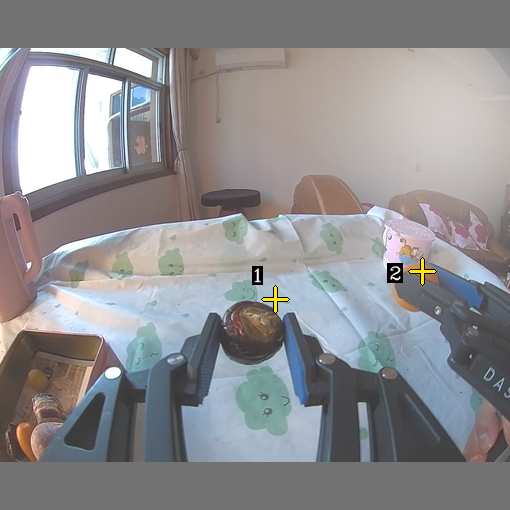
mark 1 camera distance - 27.0 cm
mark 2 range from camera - 11.3 cm
